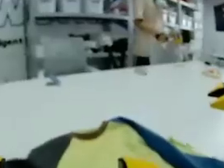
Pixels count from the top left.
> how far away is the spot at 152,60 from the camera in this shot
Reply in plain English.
Maybe 1.65 meters.
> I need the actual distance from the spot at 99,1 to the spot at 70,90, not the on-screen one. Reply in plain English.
That's roughly 1.87 meters.
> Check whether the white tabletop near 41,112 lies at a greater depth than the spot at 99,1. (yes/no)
No
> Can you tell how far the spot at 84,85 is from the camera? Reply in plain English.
Its depth is about 0.88 meters.
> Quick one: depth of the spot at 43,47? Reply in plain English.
Close to 1.68 meters.
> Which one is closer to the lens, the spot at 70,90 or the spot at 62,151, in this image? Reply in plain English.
It's the spot at 62,151.
